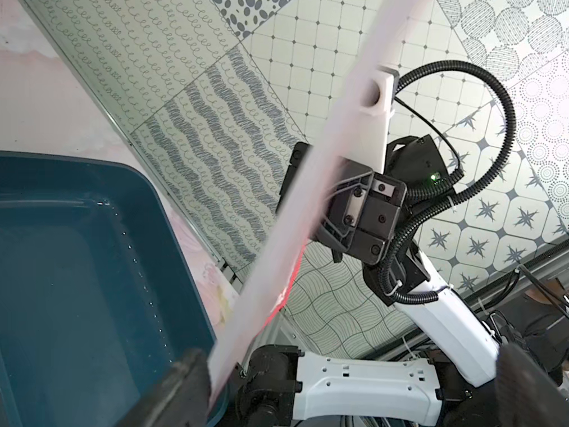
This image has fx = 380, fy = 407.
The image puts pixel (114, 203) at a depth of 63 cm.
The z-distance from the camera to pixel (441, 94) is 65 cm.
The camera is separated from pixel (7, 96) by 59 cm.
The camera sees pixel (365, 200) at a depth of 30 cm.
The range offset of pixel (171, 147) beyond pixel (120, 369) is 29 cm.
